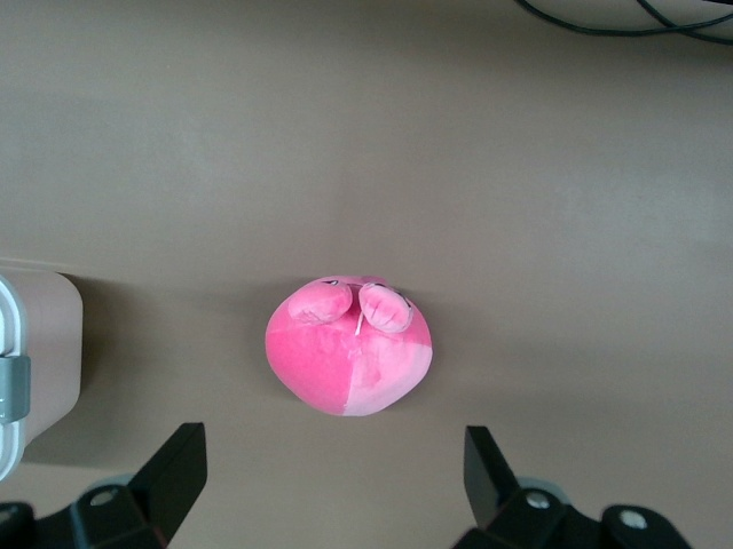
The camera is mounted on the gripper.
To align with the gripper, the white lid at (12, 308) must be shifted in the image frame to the right.
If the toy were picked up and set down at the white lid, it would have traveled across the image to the left.
